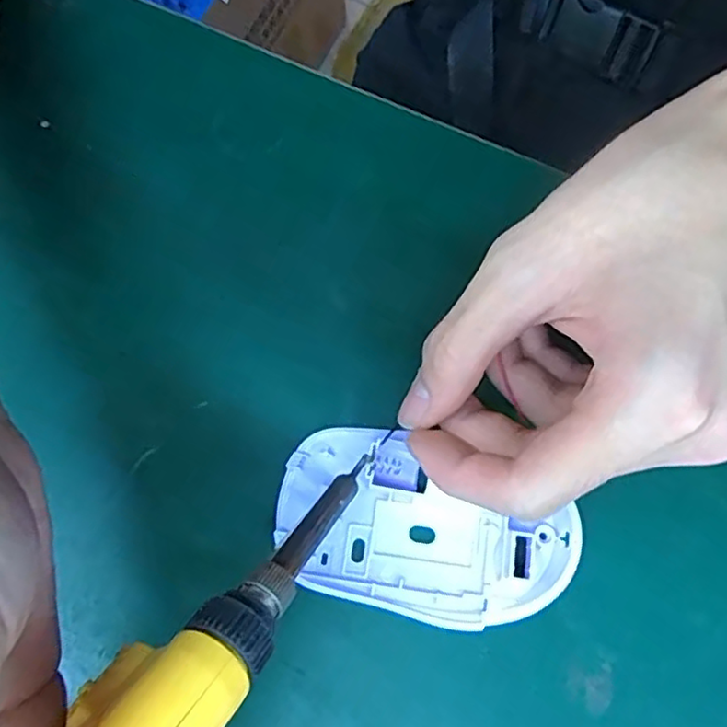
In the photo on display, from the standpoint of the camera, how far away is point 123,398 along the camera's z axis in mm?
239

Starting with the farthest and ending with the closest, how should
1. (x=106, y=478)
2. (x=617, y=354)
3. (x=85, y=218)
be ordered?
(x=85, y=218), (x=106, y=478), (x=617, y=354)

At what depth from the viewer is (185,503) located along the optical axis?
224mm

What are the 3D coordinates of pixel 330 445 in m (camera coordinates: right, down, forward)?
(-0.011, 0.029, 0.225)

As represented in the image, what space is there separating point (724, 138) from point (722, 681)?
163mm

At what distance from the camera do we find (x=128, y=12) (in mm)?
291

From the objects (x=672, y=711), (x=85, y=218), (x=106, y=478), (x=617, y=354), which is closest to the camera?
(x=617, y=354)

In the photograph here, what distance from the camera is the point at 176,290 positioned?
0.26m

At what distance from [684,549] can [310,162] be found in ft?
0.66

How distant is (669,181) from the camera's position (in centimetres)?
16.4

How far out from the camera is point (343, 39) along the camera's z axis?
3.806 feet

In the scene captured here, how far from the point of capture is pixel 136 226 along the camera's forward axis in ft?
0.86

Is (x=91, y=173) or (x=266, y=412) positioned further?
(x=91, y=173)

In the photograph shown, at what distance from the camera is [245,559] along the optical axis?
8.37 inches

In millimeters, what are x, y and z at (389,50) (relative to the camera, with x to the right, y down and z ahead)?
(16, -190, 389)

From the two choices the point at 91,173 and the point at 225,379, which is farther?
the point at 91,173

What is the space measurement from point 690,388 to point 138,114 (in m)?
0.24

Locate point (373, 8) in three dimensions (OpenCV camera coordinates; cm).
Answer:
(1.8, -65.0, 117.7)

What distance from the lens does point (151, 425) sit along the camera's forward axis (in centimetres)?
23.5

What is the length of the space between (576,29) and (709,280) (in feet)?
0.69

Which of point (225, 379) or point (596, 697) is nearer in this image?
point (596, 697)

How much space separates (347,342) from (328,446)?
42 millimetres

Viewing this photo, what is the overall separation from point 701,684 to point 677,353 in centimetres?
12.1
